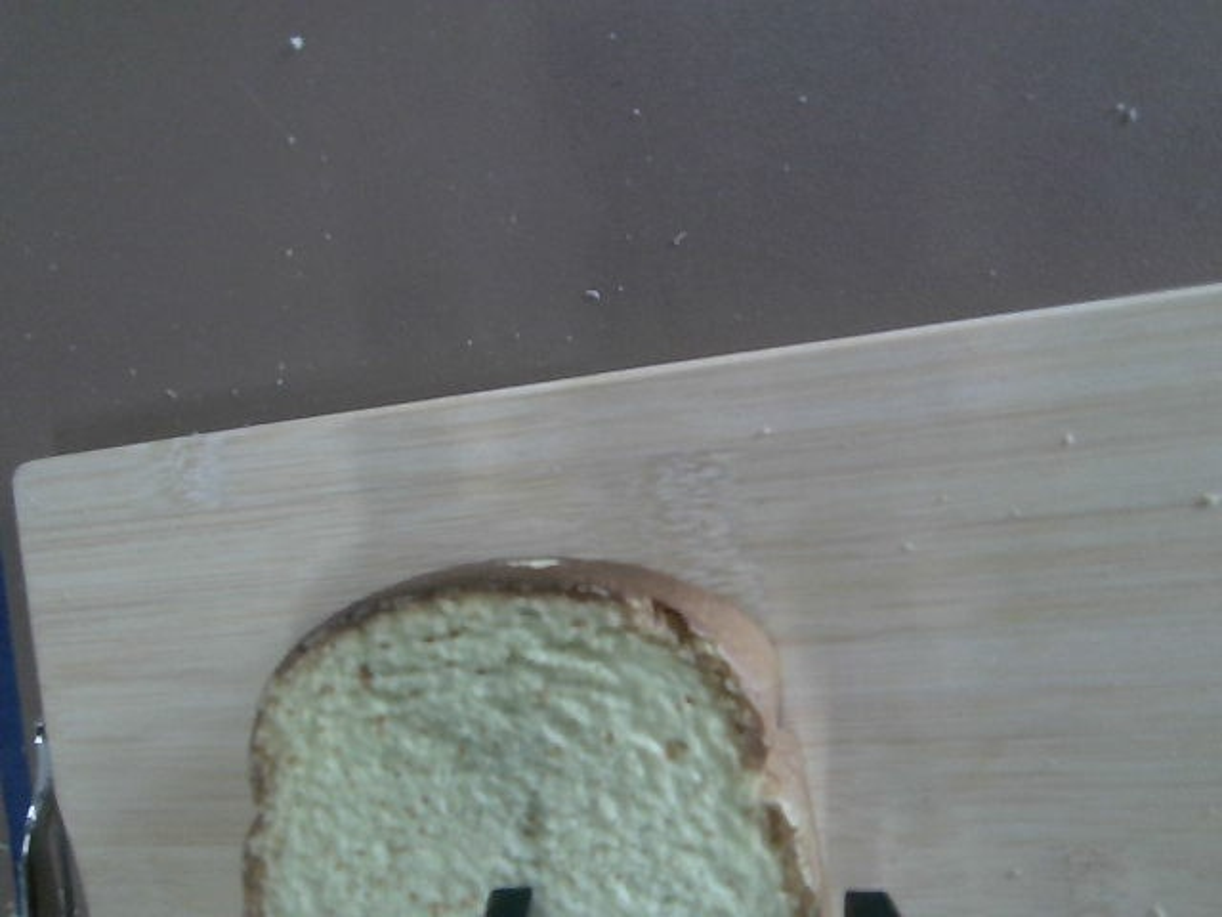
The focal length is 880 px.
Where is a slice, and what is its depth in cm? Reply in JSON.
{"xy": [554, 726], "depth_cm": 16.1}
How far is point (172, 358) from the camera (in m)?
0.214
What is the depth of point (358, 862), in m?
0.170
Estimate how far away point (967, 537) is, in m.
0.155
